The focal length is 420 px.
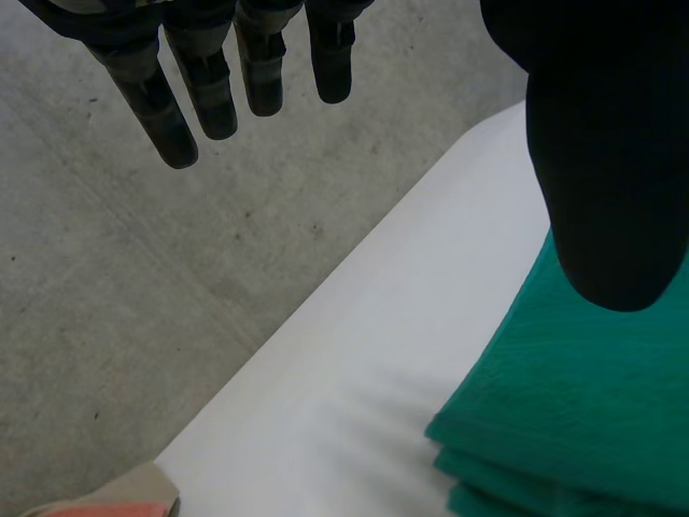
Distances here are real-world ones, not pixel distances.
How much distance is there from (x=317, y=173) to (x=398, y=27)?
0.379 metres

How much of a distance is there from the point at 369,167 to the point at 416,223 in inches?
8.30

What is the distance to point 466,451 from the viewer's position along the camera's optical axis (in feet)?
0.776

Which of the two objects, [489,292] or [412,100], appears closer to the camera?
[489,292]

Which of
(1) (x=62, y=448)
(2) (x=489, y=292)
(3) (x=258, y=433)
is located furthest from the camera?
(1) (x=62, y=448)

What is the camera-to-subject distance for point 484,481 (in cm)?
21.3

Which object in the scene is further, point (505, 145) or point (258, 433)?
point (505, 145)

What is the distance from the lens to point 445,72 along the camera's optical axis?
0.907 metres

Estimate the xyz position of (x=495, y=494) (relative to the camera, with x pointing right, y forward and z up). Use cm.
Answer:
(7.3, 20.5, -11.4)

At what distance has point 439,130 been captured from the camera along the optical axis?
0.886 meters

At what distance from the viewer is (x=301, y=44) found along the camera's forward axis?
748mm

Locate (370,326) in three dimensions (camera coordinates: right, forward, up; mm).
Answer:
(27, 449, -69)

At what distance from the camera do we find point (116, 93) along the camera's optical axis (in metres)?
0.601

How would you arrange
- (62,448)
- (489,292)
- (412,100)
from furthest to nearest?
(412,100)
(62,448)
(489,292)

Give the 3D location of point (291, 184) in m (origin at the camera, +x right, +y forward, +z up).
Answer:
(-0.092, 0.719, 0.132)

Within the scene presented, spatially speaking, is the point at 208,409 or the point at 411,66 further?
the point at 411,66

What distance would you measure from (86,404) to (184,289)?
195 millimetres

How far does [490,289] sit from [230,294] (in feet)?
1.400

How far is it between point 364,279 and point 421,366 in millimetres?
265

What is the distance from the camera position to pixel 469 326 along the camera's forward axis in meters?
0.329

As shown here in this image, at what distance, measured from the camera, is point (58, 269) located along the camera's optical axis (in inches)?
21.73

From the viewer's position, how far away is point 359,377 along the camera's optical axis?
382 millimetres

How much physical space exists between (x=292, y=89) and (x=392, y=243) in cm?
33.4
